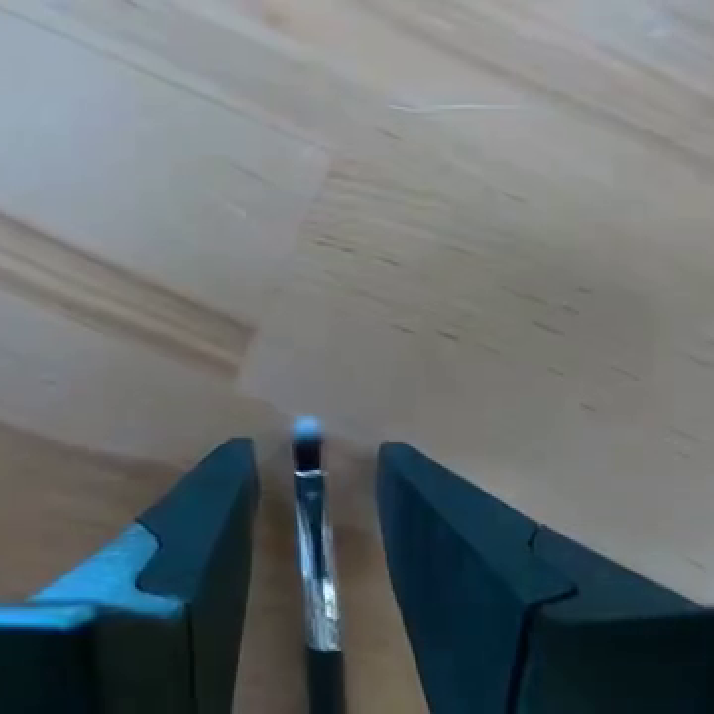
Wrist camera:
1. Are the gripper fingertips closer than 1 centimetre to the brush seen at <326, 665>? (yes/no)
no
